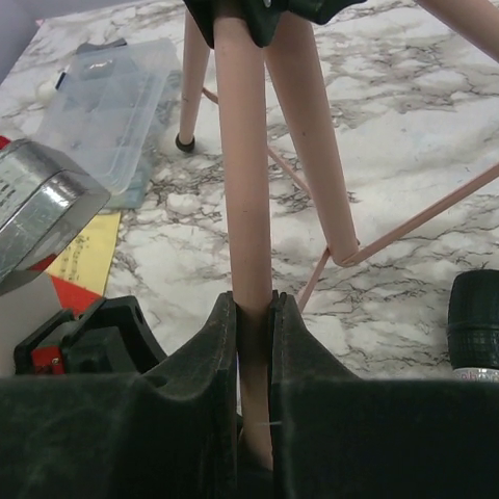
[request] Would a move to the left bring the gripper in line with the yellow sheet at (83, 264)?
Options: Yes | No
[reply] Yes
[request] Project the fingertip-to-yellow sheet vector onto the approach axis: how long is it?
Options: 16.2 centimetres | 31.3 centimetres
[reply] 16.2 centimetres
